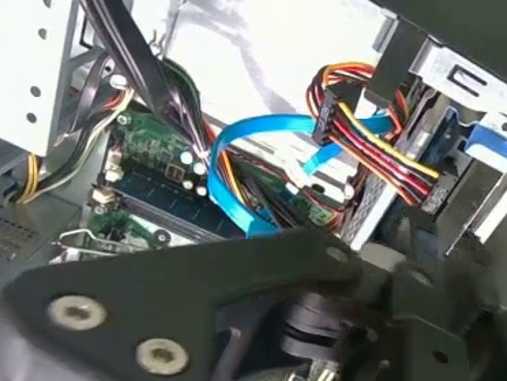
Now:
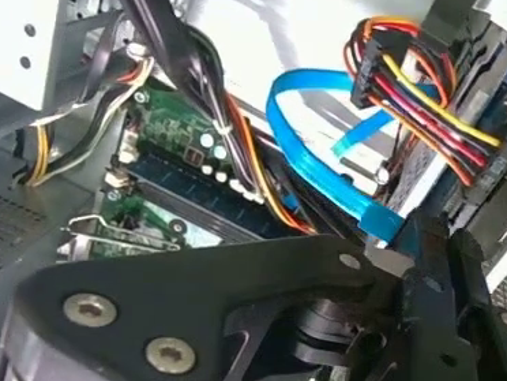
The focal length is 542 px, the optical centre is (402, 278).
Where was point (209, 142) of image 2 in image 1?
[188, 159]
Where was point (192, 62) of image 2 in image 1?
[172, 96]
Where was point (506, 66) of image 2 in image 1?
[444, 107]
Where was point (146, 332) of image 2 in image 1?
on the gripper
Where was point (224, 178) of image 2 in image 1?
[204, 192]
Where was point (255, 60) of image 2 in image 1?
[228, 83]
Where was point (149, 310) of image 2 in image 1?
on the gripper
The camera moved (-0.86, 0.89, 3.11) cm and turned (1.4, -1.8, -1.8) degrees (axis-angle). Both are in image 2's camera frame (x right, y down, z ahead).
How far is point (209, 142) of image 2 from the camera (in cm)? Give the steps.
In image 1: (188, 159)
Lens distortion: small
With the camera's turn undone = (188, 159) rotated by (-1.4, 1.8, 1.8) degrees = (212, 168)
Disparity in y = 168 − 142 = 26 px
Pixels from centre = 168 − 278 = -110 px
Depth = (focal length × move down − pixels from centre × move ahead) ÷ disparity = (542 × 0.89 − (-110) × 3.11) ÷ 26 = (482.38 − (-342.1)) ÷ 26 = 824.48 ÷ 26 = 31.7 cm
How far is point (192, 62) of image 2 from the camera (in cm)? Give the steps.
In image 1: (172, 96)
Lens distortion: small
With the camera's turn undone = (172, 96) rotated by (-1.4, 1.8, 1.8) degrees = (199, 106)
Disparity in y = 106 − 62 = 44 px
Pixels from centre = 106 − 278 = -172 px
Depth = (focal length × move down − pixels from centre × move ahead) ÷ disparity = (542 × 0.89 − (-172) × 3.11) ÷ 44 = (482.38 − (-534.92)) ÷ 44 = 1017.3 ÷ 44 = 23.1 cm
